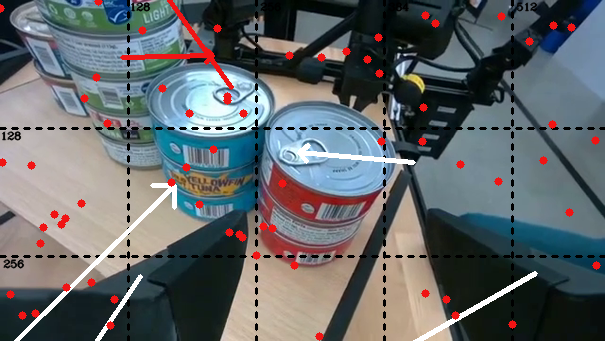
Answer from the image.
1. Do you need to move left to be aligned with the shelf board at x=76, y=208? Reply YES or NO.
YES
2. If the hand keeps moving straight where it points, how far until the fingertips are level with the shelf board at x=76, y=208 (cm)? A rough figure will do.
13 centimetres
